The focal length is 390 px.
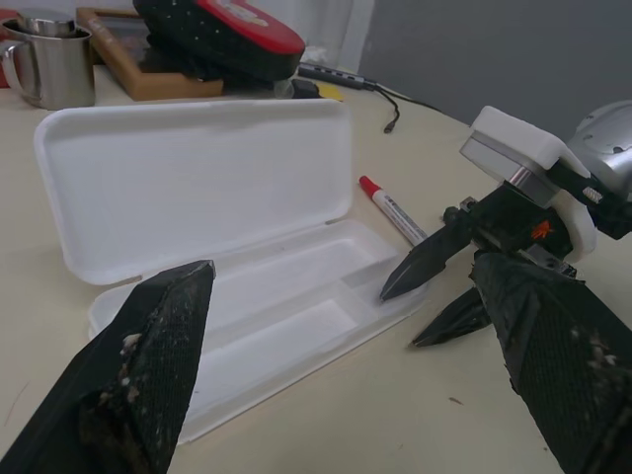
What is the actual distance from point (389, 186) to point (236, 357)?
26.7 cm

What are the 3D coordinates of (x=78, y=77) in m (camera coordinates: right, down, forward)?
(-0.243, -0.166, 0.395)

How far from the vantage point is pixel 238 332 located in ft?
0.69

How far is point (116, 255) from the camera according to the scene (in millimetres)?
220

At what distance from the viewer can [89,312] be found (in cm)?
20.9

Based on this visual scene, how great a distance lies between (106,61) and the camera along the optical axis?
0.48 meters

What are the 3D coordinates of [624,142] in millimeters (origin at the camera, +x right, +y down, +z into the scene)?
(168, -53, 209)

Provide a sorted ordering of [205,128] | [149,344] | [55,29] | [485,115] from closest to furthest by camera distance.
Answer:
[149,344], [485,115], [205,128], [55,29]

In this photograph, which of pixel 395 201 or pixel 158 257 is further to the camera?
pixel 395 201

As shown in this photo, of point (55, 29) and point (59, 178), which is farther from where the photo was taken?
point (55, 29)

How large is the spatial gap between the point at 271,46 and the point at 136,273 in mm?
370

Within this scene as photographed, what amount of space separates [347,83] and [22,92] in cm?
47.4

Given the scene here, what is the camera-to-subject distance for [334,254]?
0.30 metres

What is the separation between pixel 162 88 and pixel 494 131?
39.9 cm

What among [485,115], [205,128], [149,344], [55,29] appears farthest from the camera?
[55,29]

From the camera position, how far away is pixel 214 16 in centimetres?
43.4

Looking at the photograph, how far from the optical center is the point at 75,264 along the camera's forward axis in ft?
0.68

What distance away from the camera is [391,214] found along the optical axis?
355mm

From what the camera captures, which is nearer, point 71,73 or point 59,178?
point 59,178

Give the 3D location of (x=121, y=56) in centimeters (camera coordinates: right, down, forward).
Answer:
(-22.8, -21.6, 45.5)

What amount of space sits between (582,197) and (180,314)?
192 mm

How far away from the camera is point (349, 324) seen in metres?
0.24

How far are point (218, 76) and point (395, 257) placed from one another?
0.34 m
